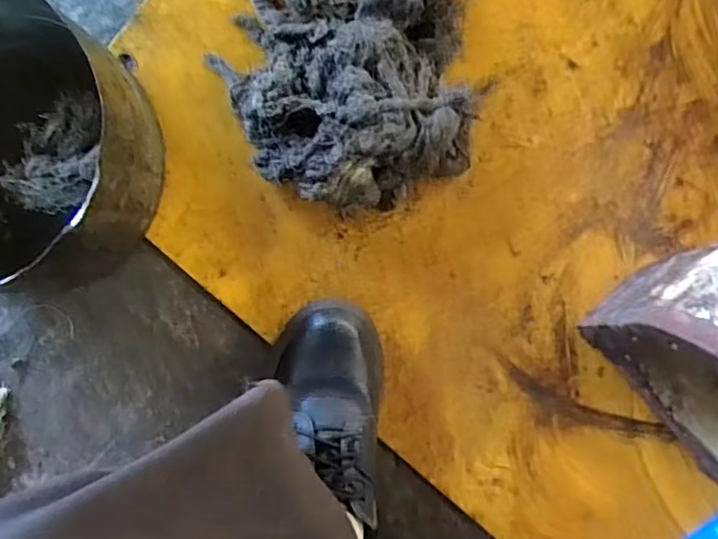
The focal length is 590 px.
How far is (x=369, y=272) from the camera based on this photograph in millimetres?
576

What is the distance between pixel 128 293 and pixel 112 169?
6.45 inches

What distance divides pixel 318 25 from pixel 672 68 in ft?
1.058

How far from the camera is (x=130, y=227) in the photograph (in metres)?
0.509

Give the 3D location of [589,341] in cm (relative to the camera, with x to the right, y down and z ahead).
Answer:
(21.0, 6.8, 58.3)

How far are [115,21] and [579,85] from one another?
1.445 feet

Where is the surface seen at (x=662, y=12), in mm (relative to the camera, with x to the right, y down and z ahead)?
(266, -228, 589)

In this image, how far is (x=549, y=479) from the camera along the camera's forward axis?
23.06 inches

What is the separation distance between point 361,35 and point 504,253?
0.238m

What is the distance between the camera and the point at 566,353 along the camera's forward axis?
58.8 centimetres

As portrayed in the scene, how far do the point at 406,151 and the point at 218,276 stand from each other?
21.0 cm

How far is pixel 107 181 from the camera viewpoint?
1.408 ft

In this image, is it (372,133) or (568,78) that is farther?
(568,78)

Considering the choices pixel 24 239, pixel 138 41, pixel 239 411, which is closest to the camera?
pixel 239 411

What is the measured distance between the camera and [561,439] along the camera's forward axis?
58.8cm

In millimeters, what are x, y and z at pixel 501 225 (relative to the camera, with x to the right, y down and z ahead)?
(131, -40, 587)

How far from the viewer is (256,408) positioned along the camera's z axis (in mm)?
389

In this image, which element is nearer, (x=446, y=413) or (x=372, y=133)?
(x=372, y=133)

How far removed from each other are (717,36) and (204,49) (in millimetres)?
465

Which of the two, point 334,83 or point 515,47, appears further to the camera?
point 515,47

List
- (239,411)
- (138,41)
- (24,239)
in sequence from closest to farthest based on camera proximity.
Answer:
(239,411) < (24,239) < (138,41)

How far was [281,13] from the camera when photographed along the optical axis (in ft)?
1.790

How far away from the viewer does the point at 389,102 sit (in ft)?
1.715
